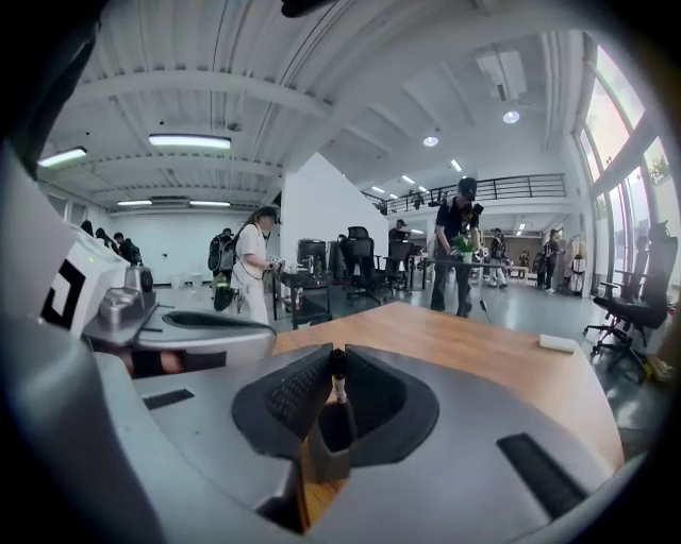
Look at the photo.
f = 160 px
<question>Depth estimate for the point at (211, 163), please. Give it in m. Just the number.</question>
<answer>2.14</answer>
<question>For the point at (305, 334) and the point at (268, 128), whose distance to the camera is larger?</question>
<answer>point at (268, 128)</answer>
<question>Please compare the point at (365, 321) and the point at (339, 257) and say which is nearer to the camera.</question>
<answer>point at (365, 321)</answer>
